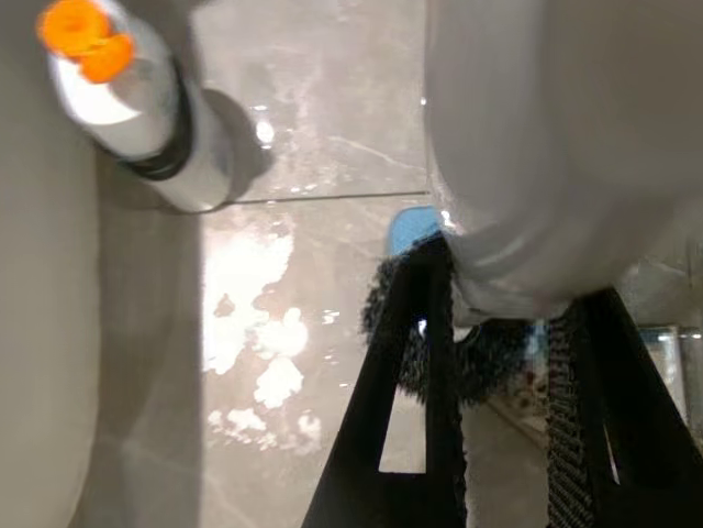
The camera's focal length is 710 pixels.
Tell me how far into the scene the spot at pixel (116, 132) sits, measured from the camera. In cm, please. Spell it out. -> forty-two centimetres
The orange cap at (75, 26) to the spot at pixel (116, 132), how far, in cm? Spell it out. -> six centimetres
how far the spot at pixel (85, 311) from the spot at pixel (132, 462)
In cm, please. Spell it out. -> thirteen centimetres
